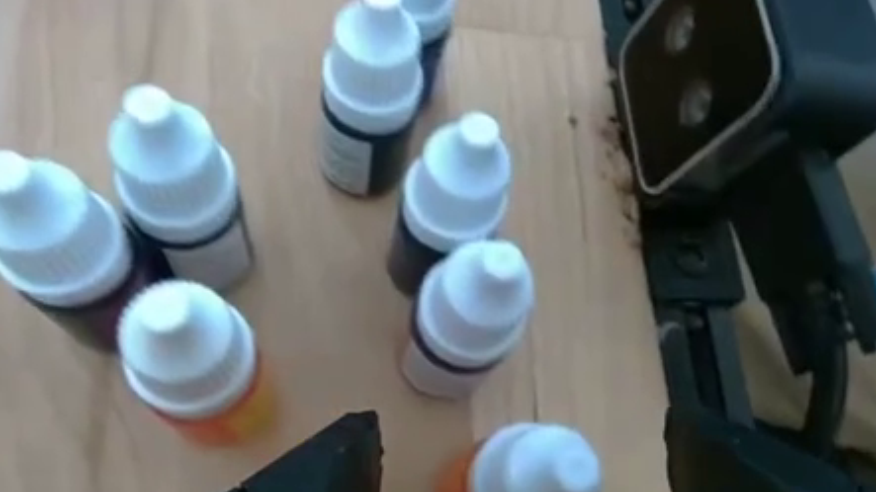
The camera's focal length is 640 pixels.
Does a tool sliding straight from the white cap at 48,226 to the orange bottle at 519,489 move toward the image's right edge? yes
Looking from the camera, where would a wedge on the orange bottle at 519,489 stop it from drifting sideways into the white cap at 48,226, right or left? left
